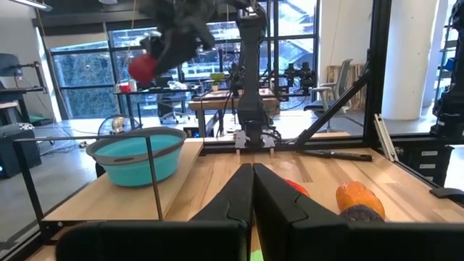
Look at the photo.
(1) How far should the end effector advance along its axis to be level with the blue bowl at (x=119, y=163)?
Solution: approximately 10.0 in
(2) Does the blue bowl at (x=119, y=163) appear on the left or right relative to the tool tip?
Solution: left
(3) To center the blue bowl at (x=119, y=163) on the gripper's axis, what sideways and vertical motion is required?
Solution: 7.9 in left and 5.0 in down
